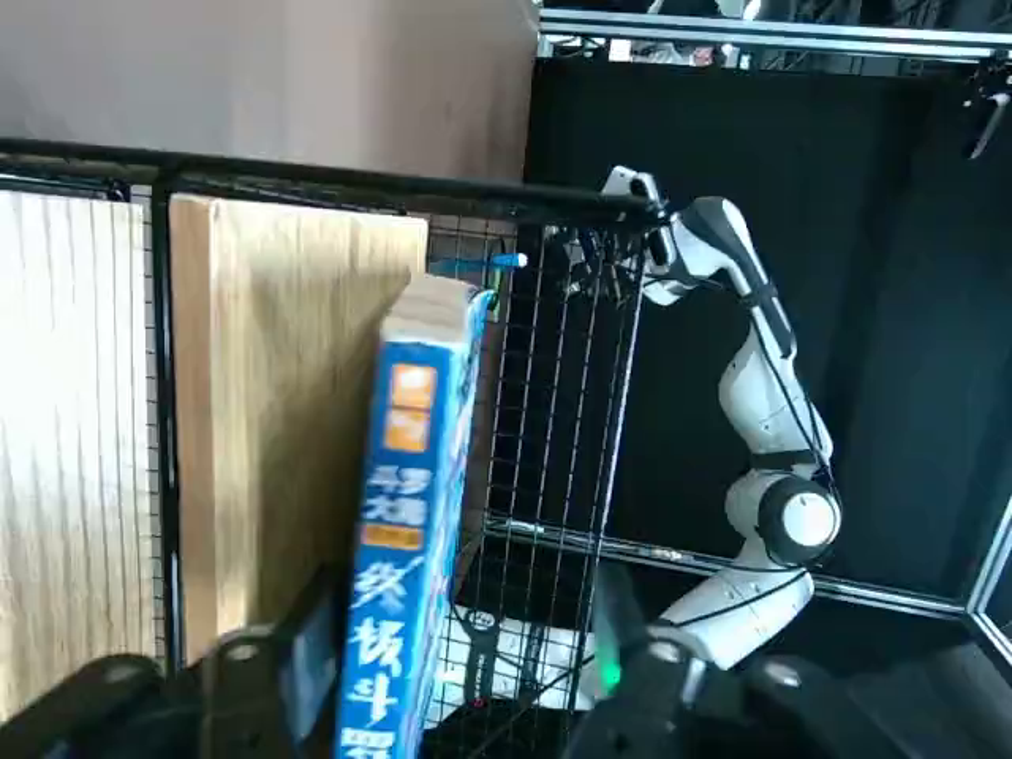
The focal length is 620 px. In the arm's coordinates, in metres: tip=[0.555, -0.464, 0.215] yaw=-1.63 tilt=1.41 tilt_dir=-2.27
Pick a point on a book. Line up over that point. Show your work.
Book: at (430, 332)
Where the gripper would land: (270, 548)
Gap right in the picture ≈ 0.013 m
Gap up in the picture ≈ 0.071 m
Picture right, in the arm's axes = (cos(yaw), sin(yaw)) = (cos(-1.63), sin(-1.63)) = (-0.059, -0.998)
Picture up, in the arm's axes = (-sin(yaw), cos(yaw)) = (0.998, -0.059)
Move = gap right × picture right + gap up × picture up = 0.013 × (-0.059, -0.998) + 0.071 × (0.998, -0.059) = (0.070, -0.017) m
New position = tip + move = (0.555, -0.464) + (0.070, -0.017) = (0.625, -0.481) m
Length of the move = √(0.070² + (-0.017)²) = 0.072 m
Already lined up (within 0.02 m)? 0.072 ≥ 0.02, so no
